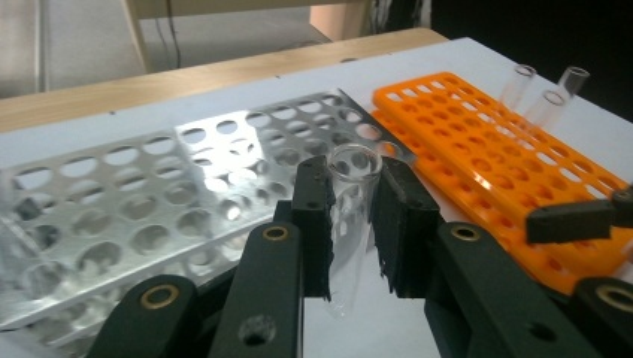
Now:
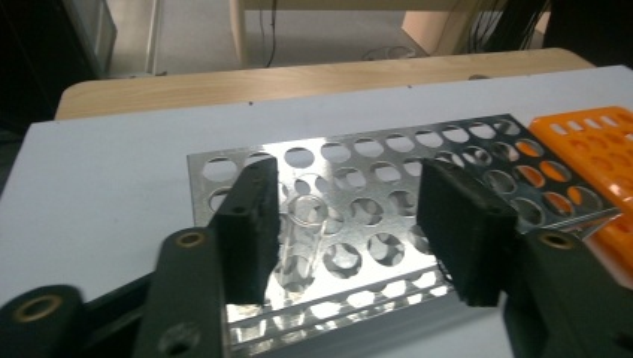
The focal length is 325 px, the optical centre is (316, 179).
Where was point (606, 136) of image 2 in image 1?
[433, 98]
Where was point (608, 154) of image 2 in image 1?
[432, 112]
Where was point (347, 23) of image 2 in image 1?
[255, 23]
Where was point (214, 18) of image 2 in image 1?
[111, 31]
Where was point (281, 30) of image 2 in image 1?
[187, 37]
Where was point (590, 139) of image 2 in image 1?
[419, 102]
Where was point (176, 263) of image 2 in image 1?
on the gripper
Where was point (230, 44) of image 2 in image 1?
[134, 56]
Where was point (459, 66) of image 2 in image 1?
[331, 52]
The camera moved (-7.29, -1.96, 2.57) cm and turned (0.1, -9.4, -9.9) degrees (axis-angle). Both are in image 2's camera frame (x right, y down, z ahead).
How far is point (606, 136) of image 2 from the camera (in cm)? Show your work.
In image 1: (433, 98)
Lens distortion: small
With the camera's turn undone = (433, 98) rotated by (-0.1, 9.4, 9.9) degrees = (511, 120)
Disparity in x = 511 - 606 = -95 px
Pixels from centre = 511 - 316 = 195 px
Depth = (focal length · move right - pixels from centre · move ahead) / disparity = (325 · (-7.29) - 195 · 2.57) / (-95) = (-2369.25 - 501.15) / (-95) = -2870.4 / (-95) = 30.2 cm
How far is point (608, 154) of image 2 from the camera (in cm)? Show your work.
In image 1: (432, 112)
Lens distortion: small
With the camera's turn undone = (432, 112) rotated by (-0.1, 9.4, 9.9) degrees = (507, 135)
Disparity in x = 507 - 608 = -101 px
Pixels from centre = 507 - 316 = 191 px
Depth = (focal length · move right - pixels from centre · move ahead) / disparity = (325 · (-7.29) - 191 · 2.57) / (-101) = (-2369.25 - 490.87) / (-101) = -2860.12 / (-101) = 28.3 cm
